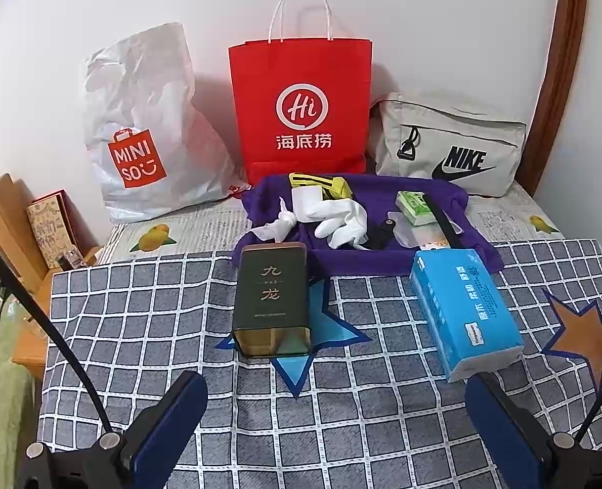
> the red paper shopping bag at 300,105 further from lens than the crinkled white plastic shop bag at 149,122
yes
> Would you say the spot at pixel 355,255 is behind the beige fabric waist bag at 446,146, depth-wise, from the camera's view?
no
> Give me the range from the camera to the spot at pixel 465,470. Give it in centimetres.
21.2
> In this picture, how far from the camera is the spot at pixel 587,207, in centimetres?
51.0
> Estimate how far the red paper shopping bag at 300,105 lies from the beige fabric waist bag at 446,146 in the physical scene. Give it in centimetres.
27.4
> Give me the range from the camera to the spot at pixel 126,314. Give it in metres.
0.377
